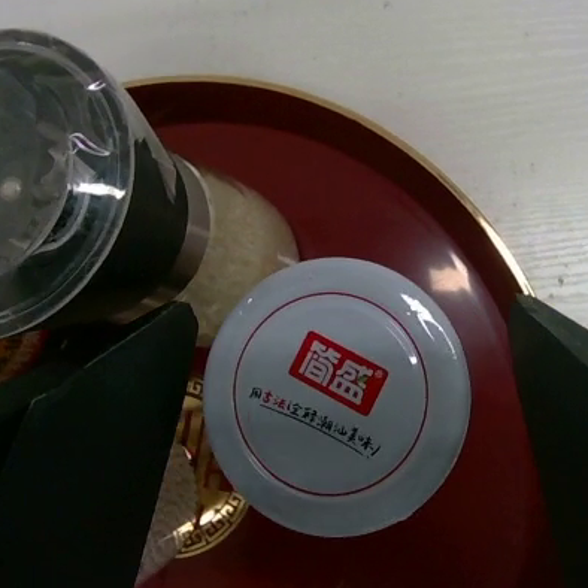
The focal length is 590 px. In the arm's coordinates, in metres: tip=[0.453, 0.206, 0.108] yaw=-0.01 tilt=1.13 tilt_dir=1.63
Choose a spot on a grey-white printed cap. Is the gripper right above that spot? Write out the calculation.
Grey-white printed cap: at (333, 393)
Going straight down, the gripper lands at: (350, 312)
Offset right in the picture ~ -0.002 m
Offset up in the picture ~ -0.020 m
Picture right, in the arm's axes = (cos(yaw), sin(yaw)) = (cos(-0.01), sin(-0.01)) = (1.000, -0.010)
Picture up, in the arm's axes = (-sin(yaw), cos(yaw)) = (0.010, 1.000)
Move = offset right * picture right + offset up * picture up = -0.002 * (1.000, -0.010) + (-0.020) * (0.010, 1.000) = (-0.002, -0.020) m
New position = tip + move = (0.453, 0.206) + (-0.002, -0.020) = (0.451, 0.186) m
Distance to move = sqrt((-0.002)**2 + (-0.020)**2) = 0.02010 m
Lined up (within 0.02 m)? 0.02010 >= 0.02, so no
